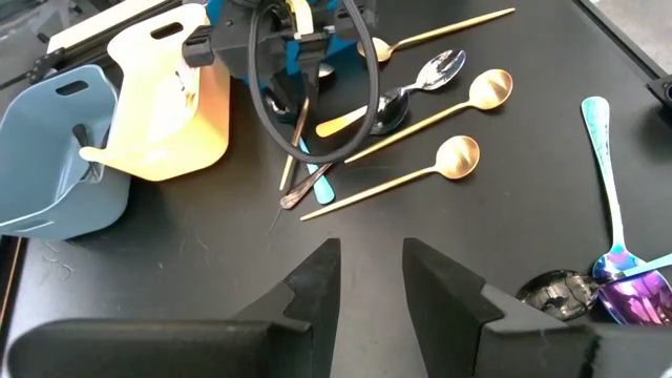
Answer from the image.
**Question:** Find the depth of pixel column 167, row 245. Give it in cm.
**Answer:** 36.9 cm

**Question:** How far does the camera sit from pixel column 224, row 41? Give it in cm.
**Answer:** 25.4 cm

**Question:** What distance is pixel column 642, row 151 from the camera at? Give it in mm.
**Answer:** 275 mm

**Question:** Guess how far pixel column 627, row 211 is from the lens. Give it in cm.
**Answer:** 26.0 cm

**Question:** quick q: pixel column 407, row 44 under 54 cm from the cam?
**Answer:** yep

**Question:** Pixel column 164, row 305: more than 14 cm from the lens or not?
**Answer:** yep

